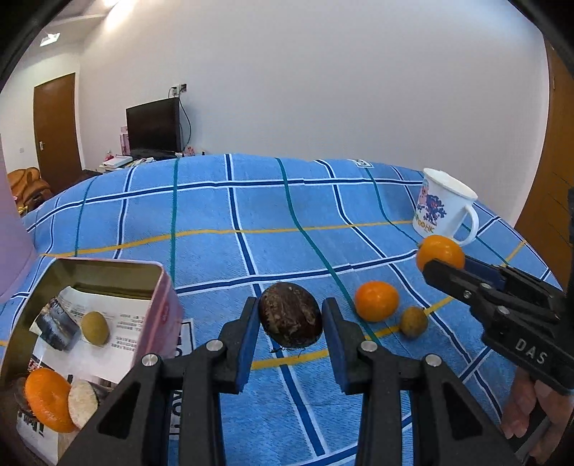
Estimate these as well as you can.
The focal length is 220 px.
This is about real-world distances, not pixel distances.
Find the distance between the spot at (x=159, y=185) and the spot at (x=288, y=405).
Somewhere around 29.4 cm.
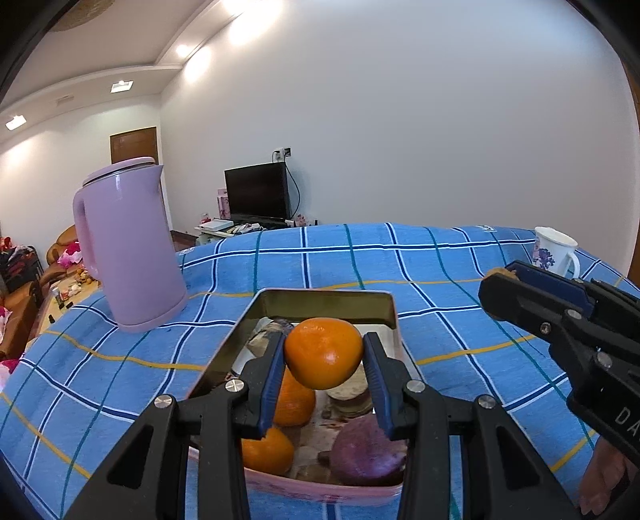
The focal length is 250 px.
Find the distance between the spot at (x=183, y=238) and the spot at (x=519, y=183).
Somewhere around 410.8 cm.
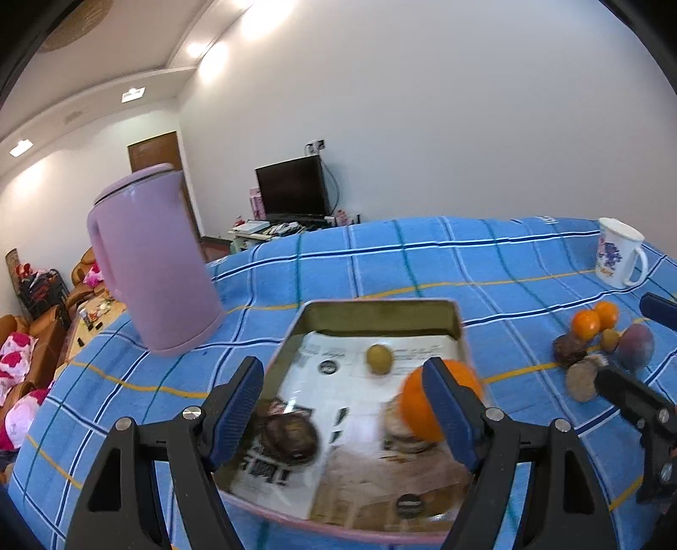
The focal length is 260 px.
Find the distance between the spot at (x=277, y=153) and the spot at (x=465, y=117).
Somewhere around 157.7 cm.
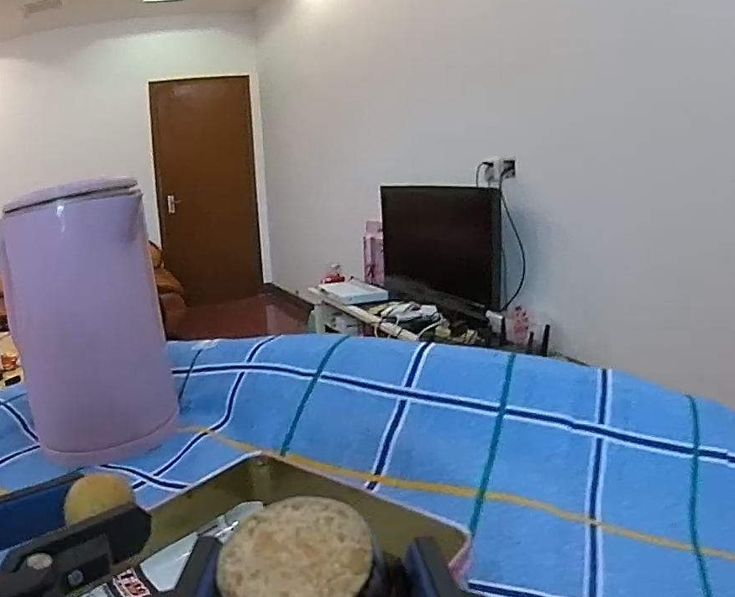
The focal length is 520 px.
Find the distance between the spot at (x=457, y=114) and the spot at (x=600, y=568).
Somewhere around 208.3 cm.
